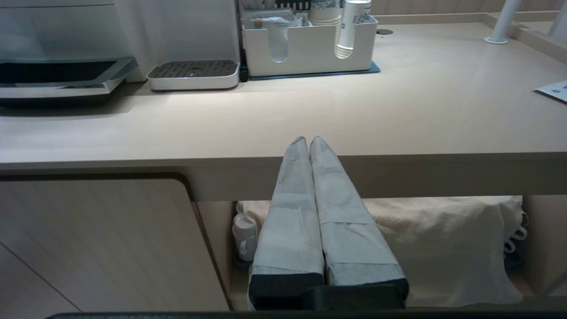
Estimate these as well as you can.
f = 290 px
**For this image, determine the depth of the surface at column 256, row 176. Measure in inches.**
18.1

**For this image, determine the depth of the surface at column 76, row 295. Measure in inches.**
28.8

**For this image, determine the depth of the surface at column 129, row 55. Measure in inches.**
23.7

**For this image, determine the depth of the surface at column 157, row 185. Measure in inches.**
18.2

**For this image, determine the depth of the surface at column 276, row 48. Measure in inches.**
24.0

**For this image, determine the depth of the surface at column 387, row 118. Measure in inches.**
19.9

